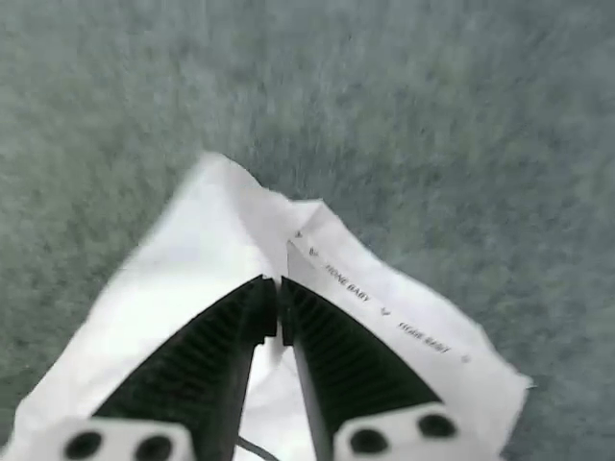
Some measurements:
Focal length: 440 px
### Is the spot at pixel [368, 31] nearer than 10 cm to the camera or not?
No

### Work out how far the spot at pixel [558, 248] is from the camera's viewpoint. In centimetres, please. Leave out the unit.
22.6

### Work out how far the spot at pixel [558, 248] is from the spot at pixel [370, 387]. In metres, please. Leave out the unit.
0.182

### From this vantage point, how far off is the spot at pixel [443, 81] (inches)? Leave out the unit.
8.9

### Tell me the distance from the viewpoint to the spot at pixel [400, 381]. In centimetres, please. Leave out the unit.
8.9

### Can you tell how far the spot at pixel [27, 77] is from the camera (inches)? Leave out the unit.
8.6

